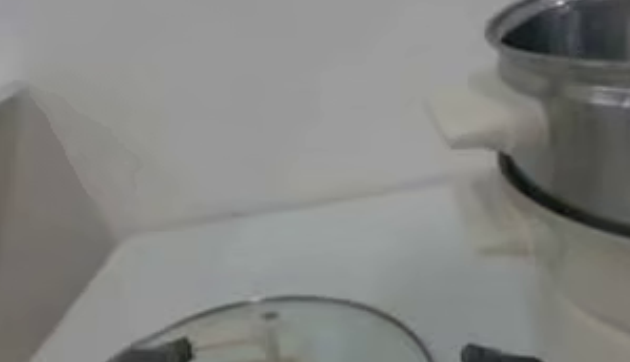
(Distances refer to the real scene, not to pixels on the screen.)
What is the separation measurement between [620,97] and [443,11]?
0.454 m

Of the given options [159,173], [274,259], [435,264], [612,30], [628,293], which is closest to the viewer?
[628,293]

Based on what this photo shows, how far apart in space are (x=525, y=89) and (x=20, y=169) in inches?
26.03

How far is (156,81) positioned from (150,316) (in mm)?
267

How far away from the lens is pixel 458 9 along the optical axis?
27.42 inches

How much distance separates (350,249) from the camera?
65.8 cm

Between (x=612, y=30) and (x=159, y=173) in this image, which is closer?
(x=612, y=30)

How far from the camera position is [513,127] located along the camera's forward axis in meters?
0.315

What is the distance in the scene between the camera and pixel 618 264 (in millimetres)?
303

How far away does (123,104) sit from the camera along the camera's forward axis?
2.521 feet

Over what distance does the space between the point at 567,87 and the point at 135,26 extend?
1.813ft

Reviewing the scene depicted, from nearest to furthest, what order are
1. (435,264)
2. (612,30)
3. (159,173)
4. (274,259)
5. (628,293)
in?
1. (628,293)
2. (612,30)
3. (435,264)
4. (274,259)
5. (159,173)

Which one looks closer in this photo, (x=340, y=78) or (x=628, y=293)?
(x=628, y=293)

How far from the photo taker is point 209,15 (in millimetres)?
726

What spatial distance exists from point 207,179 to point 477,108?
0.493 metres

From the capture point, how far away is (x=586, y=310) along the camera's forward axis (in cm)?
34.3

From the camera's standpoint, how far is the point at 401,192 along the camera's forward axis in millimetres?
745

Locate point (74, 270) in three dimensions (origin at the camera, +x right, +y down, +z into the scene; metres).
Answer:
(-0.297, 0.110, 0.849)

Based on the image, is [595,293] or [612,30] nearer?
[595,293]

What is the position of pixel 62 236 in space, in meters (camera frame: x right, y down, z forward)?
(-0.307, 0.068, 0.834)

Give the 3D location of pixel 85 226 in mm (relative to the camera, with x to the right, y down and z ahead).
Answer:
(-276, 54, 826)

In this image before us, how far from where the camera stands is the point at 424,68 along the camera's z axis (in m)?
0.719

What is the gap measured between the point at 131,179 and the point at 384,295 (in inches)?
14.33
